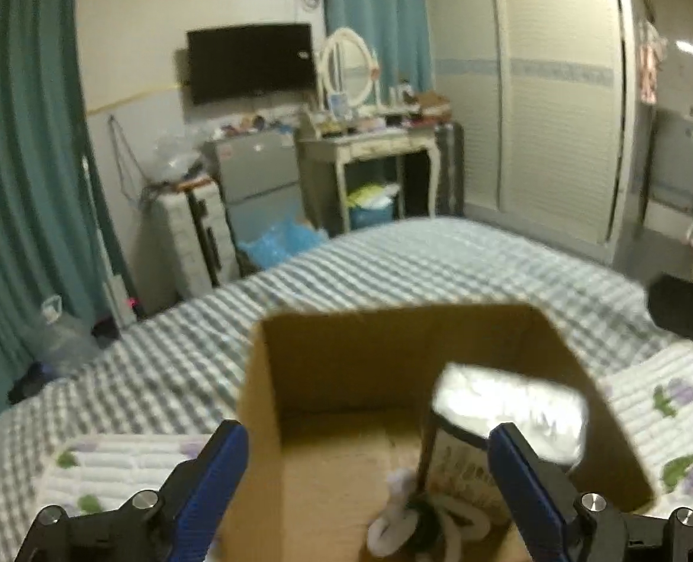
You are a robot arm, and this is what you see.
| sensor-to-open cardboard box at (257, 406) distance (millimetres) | 207 |
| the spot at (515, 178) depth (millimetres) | 2183 |
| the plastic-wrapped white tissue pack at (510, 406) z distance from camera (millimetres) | 163 |
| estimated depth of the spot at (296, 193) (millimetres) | 1808 |
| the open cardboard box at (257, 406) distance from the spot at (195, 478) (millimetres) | 136 |
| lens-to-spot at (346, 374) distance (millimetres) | 275 |
